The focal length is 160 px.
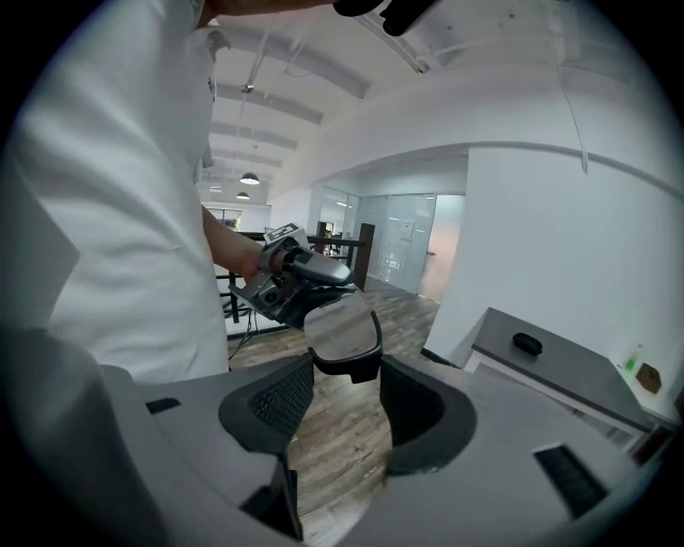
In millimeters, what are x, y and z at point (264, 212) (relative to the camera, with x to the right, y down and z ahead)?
(-3058, -2332, 5562)

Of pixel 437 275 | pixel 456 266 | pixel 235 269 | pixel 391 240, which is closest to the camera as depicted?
pixel 235 269

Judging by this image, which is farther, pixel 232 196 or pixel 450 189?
pixel 232 196

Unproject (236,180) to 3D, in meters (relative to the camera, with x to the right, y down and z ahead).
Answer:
(-3.605, -3.114, 4.353)

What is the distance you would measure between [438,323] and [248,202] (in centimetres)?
629.1

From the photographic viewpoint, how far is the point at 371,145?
161.2 centimetres

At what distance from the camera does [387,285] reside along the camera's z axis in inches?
133.61

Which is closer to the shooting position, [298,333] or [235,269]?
[235,269]

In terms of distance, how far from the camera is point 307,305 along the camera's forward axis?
0.224 meters

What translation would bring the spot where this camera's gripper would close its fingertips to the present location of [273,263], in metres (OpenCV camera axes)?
(-0.102, -0.068, 0.126)

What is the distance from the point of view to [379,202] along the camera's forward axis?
359.4cm

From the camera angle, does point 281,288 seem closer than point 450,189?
Yes

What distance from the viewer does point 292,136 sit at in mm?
2921

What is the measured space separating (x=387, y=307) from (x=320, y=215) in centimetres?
253.3

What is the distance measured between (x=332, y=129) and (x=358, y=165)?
1181 millimetres

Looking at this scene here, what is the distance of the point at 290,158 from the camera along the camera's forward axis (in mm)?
3652

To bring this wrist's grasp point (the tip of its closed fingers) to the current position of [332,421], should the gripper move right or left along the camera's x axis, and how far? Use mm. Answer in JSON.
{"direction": "left", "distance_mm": 59}

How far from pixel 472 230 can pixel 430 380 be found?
1.343 metres

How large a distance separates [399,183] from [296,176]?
2.306 metres

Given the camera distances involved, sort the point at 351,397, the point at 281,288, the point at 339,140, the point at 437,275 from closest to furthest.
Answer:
the point at 281,288 < the point at 351,397 < the point at 339,140 < the point at 437,275

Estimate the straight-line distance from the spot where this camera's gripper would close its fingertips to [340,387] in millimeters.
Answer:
1092

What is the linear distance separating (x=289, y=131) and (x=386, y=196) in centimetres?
261.4

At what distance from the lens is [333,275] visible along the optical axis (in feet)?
0.642

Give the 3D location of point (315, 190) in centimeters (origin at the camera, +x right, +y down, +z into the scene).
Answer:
(-64.3, -182.9, 331.5)

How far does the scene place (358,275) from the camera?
2035 millimetres

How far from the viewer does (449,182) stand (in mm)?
2313

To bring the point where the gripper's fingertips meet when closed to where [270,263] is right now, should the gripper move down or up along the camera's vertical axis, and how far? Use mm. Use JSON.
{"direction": "up", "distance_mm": 68}
